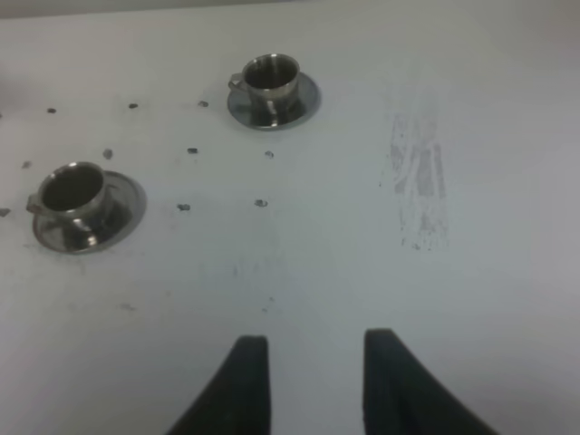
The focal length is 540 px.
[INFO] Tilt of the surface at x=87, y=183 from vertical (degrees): 53°
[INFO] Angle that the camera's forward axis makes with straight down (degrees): 40°
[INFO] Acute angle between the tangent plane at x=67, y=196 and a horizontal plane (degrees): 43°
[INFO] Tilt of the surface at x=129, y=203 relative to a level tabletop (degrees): 26°
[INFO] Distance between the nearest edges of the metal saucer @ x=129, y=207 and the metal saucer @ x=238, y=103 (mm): 121 mm
